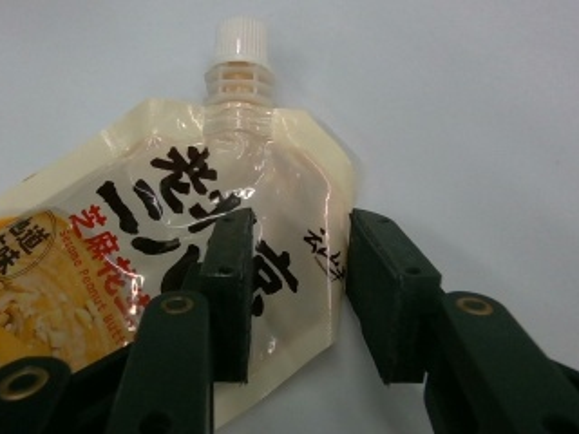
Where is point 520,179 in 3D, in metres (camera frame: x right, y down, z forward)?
(0.070, -0.011, 0.124)

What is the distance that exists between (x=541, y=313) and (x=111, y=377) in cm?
10.8

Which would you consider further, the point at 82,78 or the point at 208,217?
the point at 82,78

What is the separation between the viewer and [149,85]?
0.460ft

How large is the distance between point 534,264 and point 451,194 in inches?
1.17

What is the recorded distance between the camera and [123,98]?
138 millimetres

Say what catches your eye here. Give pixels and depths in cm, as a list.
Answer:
- pouch (66, 290): 9.7 cm

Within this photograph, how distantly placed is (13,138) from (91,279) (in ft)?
0.240

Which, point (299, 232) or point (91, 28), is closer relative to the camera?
point (299, 232)

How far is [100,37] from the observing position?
0.149 metres

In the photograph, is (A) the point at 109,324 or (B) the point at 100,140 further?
(B) the point at 100,140

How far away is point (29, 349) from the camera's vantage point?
8.9 centimetres

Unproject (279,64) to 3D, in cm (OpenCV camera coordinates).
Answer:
(-0.4, -5.5, 14.2)

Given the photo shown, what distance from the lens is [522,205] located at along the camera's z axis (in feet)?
0.396

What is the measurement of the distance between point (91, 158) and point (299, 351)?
93 mm

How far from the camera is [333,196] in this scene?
0.373 ft

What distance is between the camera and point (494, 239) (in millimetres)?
117

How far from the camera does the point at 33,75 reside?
0.143m
